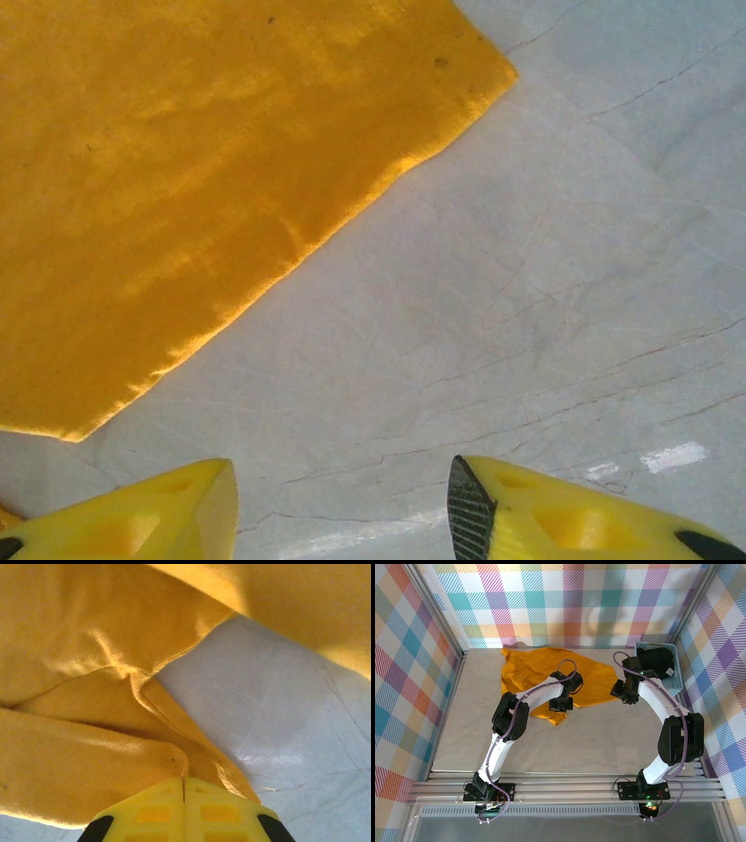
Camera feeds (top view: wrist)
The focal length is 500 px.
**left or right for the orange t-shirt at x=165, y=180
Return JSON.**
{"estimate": "left"}

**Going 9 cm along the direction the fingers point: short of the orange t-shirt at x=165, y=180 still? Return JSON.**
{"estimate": true}

